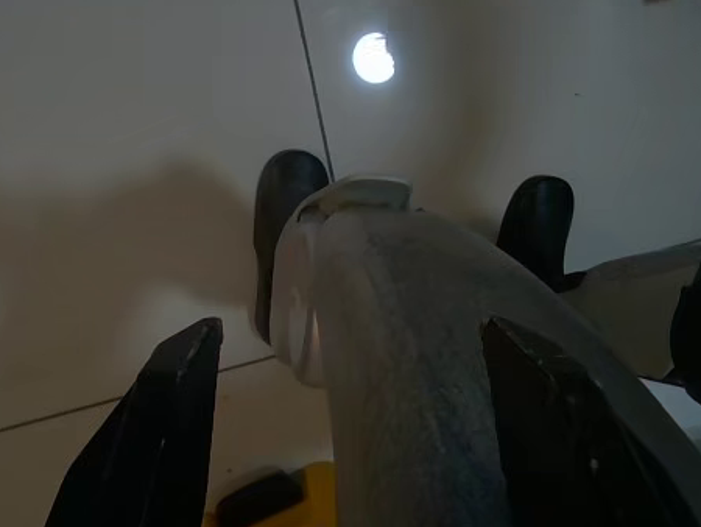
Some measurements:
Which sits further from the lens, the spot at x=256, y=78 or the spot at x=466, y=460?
spot at x=256, y=78
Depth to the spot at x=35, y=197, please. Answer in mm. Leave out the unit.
536
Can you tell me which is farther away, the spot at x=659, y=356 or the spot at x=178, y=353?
spot at x=659, y=356
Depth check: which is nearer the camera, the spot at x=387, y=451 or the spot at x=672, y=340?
spot at x=387, y=451
